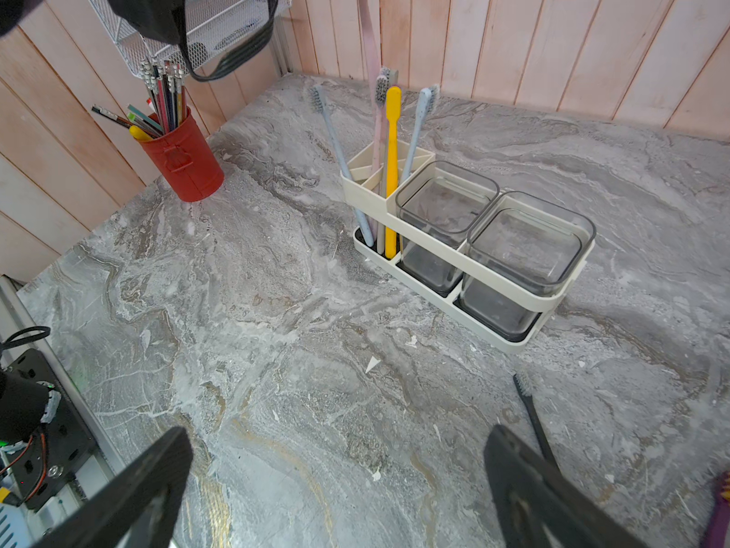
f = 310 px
the marble table at 278,369 distance from the pink toothbrush at 377,138: 26 centimetres
farther object (the surface at 514,482 | the toothbrush holder at 362,192): the toothbrush holder at 362,192
depth of the surface at 547,358: 32 centimetres
the marble table at 278,369 observed depth: 34 centimetres
camera range to the yellow toothbrush at 392,165: 31 centimetres
closest between the surface at 445,57 and the pink toothbrush at 377,138: the pink toothbrush at 377,138
